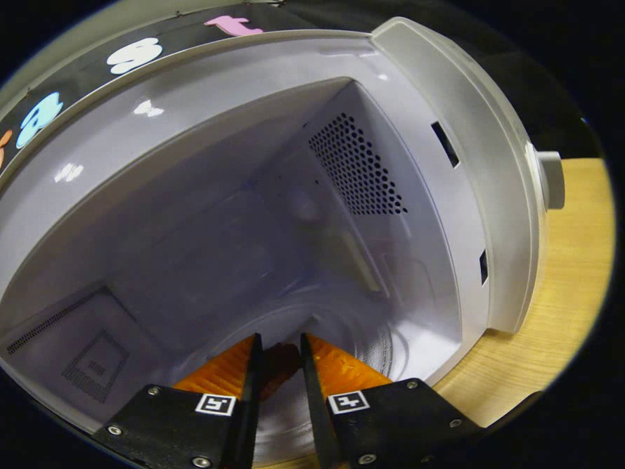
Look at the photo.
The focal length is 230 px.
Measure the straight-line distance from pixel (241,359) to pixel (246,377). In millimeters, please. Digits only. 18
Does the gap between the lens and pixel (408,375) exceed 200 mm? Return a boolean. false
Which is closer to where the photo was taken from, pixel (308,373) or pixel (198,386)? pixel (198,386)
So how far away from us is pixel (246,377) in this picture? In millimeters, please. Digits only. 79
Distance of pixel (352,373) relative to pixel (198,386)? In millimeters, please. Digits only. 67
